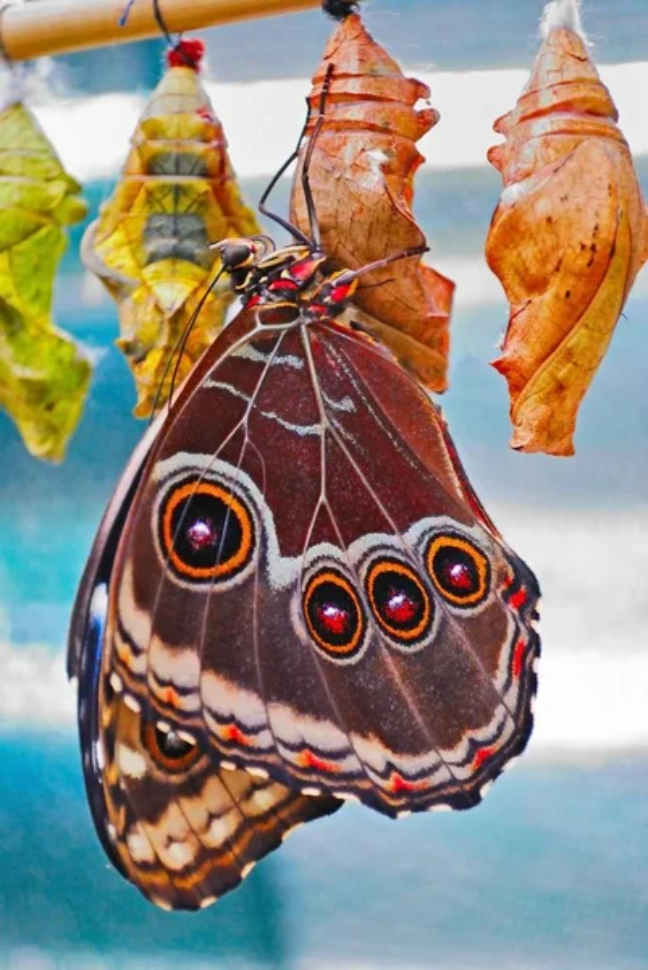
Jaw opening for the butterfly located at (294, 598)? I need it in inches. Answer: approx. 1.8 inches
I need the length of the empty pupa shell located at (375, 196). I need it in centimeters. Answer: approx. 4.0 centimeters
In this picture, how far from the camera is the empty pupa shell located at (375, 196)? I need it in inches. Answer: approx. 8.1 inches
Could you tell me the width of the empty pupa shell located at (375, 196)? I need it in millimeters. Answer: approx. 13 millimeters
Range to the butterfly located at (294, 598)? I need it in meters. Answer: approx. 0.201 meters
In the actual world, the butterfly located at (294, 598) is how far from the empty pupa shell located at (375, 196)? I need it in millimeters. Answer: approx. 43 millimeters
